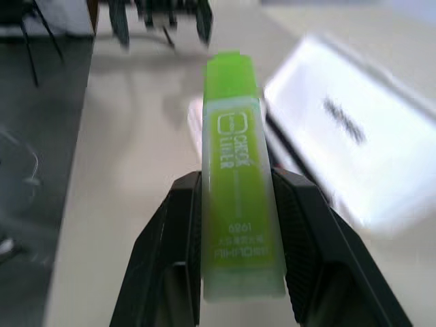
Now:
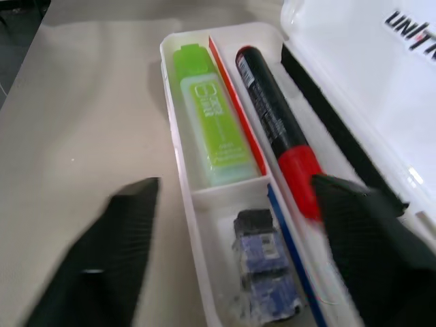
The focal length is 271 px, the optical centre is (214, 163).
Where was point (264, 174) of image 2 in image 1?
moved
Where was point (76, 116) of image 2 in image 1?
[119, 136]
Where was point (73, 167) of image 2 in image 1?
[121, 166]
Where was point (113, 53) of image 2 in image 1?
[140, 98]
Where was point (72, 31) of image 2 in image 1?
[108, 82]
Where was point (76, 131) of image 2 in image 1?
[120, 145]
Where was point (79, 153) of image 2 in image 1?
[124, 158]
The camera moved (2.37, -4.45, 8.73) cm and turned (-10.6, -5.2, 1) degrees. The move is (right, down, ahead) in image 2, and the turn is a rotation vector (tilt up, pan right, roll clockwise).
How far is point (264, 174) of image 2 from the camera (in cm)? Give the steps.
Same point in image 1: it moved, so can't triangulate
Estimated depth ≈ 12.9 cm
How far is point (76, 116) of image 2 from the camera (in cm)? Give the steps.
Same point in image 1: (119, 136)
Lens distortion: small
With the camera's turn undone = (119, 136) rotated by (10.6, 5.2, -1) degrees = (142, 87)
Disparity in x = 142 - 76 = 66 px
Pixels from centre = 142 - 214 = -72 px
Depth = (focal length * move right - pixels from centre * move ahead) / disparity = (271 * 2.37 - (-72) * 8.73) / 66 = (642.27 - (-628.56)) / 66 = 1270.83 / 66 = 19.3 cm
